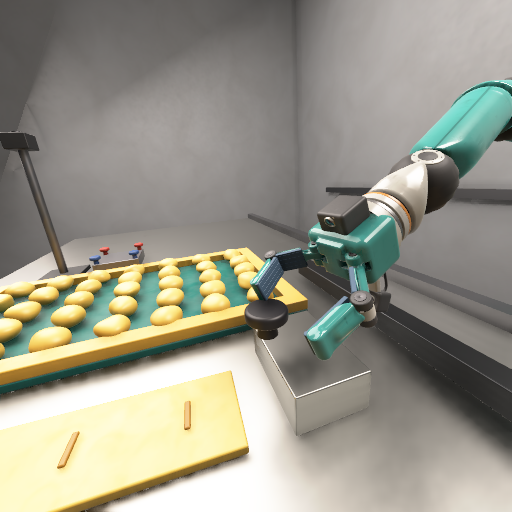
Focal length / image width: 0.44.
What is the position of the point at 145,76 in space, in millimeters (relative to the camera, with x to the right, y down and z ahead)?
(-889, -1444, 1926)

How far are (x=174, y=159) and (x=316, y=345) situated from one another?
7.628ft

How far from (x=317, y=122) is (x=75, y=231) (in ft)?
7.552

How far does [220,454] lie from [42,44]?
2687 mm

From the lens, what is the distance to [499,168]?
98.3 cm

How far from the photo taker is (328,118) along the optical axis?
1948 millimetres

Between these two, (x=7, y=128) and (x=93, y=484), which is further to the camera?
(x=7, y=128)

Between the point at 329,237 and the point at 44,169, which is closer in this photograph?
the point at 329,237

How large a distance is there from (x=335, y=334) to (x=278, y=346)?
0.364 feet

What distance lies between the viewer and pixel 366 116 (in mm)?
1582

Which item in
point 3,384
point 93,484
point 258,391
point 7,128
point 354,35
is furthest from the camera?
point 7,128

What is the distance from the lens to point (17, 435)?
0.225 m

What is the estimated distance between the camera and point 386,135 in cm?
146.2

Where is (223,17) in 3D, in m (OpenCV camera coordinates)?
(-0.269, -1.974, 1.982)

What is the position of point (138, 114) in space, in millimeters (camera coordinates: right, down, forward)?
(-971, -1170, 1979)

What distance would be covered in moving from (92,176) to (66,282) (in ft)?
6.174

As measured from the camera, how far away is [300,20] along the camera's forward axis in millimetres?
2091

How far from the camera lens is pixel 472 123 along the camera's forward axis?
27.9 cm

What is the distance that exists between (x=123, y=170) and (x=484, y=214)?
95.54 inches

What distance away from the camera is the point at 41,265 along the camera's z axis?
0.803m

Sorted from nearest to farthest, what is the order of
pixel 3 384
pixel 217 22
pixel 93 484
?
1. pixel 93 484
2. pixel 3 384
3. pixel 217 22

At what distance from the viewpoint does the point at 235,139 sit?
2.264 metres

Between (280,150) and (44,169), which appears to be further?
(280,150)
